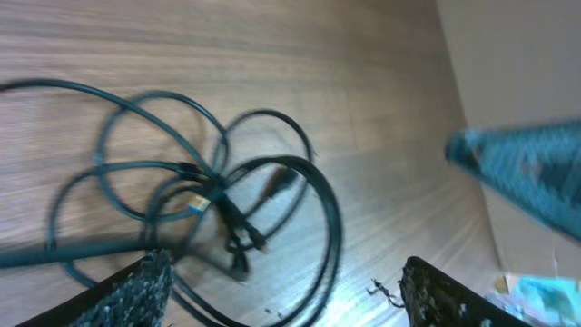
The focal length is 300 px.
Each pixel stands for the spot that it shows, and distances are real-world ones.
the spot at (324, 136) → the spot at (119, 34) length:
26.2cm
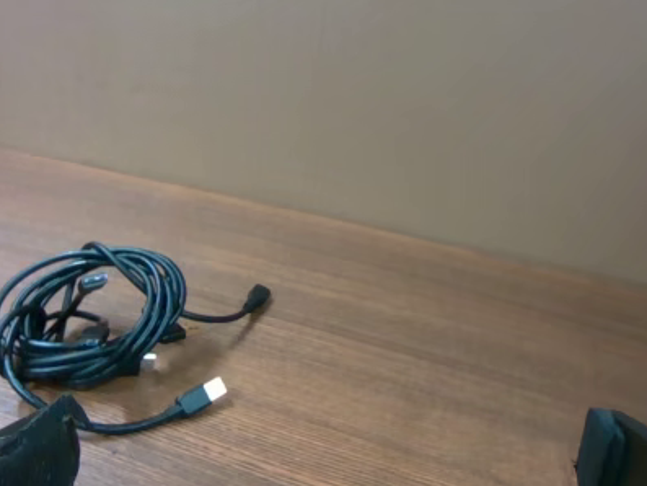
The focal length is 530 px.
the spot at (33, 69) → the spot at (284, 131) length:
35.6cm
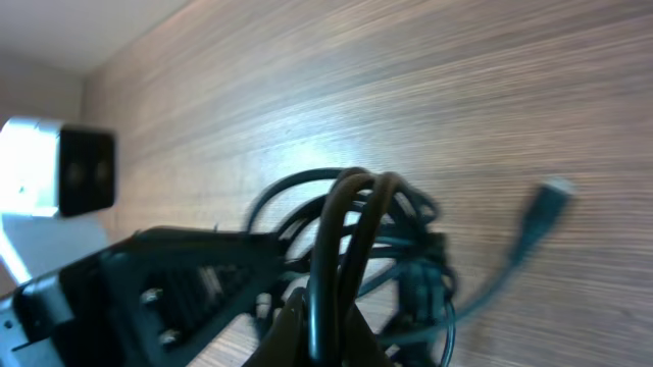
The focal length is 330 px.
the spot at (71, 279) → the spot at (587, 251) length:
28.7cm
